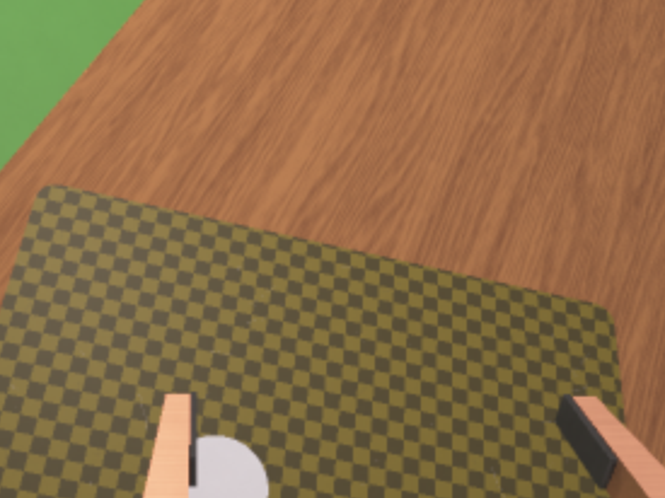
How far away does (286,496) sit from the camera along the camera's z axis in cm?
41.1

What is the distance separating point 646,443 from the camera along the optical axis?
1.676ft

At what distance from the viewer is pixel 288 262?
19.34 inches

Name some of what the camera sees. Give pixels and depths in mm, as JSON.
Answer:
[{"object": "cap", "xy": [226, 491], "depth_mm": 387}]

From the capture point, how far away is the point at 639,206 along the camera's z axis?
61.9cm
